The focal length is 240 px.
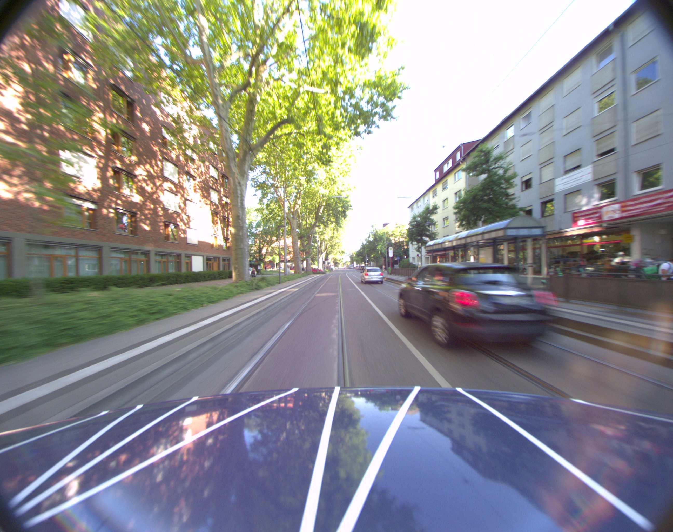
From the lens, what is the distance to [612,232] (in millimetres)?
15609

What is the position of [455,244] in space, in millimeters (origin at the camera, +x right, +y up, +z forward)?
(5947, 1199, 11963)

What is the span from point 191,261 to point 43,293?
1527 cm

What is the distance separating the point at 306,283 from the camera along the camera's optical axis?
1847cm

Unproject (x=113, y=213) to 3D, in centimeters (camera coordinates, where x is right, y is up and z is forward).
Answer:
(-1632, 401, 1717)

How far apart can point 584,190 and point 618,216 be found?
4146mm

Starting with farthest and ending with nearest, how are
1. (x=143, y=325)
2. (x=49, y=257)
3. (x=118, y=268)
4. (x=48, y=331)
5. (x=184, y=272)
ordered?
(x=184, y=272), (x=118, y=268), (x=49, y=257), (x=143, y=325), (x=48, y=331)

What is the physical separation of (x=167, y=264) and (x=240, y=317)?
2126cm

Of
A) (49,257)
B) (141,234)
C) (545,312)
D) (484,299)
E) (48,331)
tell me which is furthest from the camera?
(141,234)

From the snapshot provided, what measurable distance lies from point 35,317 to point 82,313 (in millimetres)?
727

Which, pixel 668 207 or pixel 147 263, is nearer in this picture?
pixel 668 207

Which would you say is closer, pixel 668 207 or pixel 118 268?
pixel 668 207

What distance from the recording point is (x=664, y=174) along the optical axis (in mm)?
11811

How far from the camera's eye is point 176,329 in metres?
5.47

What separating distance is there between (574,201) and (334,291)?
58.3 feet

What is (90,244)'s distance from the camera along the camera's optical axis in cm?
1560

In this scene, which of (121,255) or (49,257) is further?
(121,255)

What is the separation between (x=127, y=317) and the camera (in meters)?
5.32

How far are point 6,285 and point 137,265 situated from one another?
9.29m

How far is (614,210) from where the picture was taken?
42.0 feet

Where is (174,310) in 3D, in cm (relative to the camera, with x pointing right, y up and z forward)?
(-463, -117, 672)

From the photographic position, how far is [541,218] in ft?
62.8

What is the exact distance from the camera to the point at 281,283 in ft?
61.9
